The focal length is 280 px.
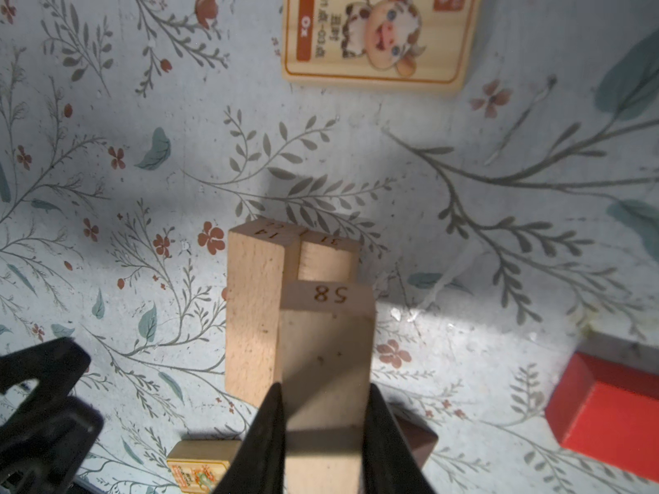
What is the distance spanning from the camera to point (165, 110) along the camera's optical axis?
131 mm

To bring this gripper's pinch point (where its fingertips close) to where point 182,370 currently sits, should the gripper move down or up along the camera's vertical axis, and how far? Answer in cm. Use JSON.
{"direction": "down", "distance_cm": 2.7}

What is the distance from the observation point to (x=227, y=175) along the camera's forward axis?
0.130 meters

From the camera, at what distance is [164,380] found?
0.627 ft

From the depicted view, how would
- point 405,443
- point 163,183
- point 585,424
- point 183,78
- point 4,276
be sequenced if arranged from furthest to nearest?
point 4,276 > point 163,183 > point 183,78 > point 585,424 > point 405,443

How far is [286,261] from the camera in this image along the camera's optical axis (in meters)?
0.101

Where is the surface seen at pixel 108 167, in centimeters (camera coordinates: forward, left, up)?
(15.3, 12.3, 4.2)

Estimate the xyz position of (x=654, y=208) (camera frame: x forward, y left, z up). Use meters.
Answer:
(0.086, -0.100, 0.011)

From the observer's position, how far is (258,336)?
0.114 metres

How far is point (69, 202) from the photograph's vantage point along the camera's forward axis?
0.172 metres

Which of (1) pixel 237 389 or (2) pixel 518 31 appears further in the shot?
(1) pixel 237 389

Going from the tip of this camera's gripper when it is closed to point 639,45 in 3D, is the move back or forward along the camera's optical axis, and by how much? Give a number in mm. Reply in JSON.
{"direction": "back", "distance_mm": 18}

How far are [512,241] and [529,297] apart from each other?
2.1cm

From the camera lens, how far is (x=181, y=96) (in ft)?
0.413

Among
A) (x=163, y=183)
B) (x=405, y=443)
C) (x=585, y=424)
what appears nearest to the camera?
(x=405, y=443)

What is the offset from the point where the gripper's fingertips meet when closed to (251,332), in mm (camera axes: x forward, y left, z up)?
(19, 30, 16)

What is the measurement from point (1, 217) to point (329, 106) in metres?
0.262

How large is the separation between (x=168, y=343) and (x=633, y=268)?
0.227 meters

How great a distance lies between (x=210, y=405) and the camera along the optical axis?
183 millimetres

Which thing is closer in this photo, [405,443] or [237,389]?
[405,443]

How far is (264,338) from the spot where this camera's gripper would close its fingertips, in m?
0.033

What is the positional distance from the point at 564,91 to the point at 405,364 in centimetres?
11.1

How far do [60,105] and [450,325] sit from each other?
229mm

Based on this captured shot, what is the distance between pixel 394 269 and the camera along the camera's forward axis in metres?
0.118

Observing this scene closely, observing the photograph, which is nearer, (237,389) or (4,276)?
(237,389)

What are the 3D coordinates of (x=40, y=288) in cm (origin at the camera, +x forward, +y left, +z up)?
(21.0, 22.2, -3.0)

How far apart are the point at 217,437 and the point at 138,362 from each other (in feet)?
0.243
